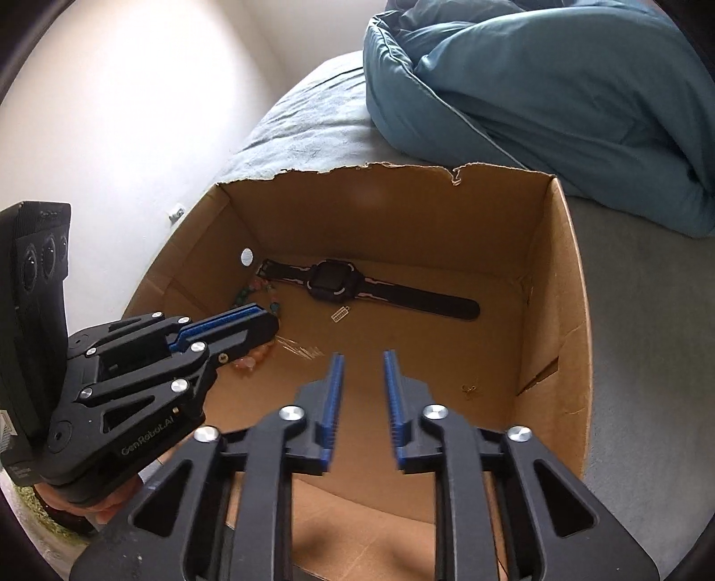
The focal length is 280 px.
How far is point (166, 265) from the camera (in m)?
0.196
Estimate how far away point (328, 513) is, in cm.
15.5
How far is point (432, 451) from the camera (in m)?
0.067
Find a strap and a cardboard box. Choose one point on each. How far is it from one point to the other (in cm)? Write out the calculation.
Strap: at (408, 297), depth ~ 23.4 cm
Cardboard box: at (487, 234), depth ~ 18.7 cm
Difference across the image ~ 7.2 cm
Depth difference = 23.4 - 18.7 = 4.7 cm
Straight-line distance = sqrt(difference across the image**2 + depth difference**2) = sqrt(7.2**2 + 4.7**2) = 8.6 cm
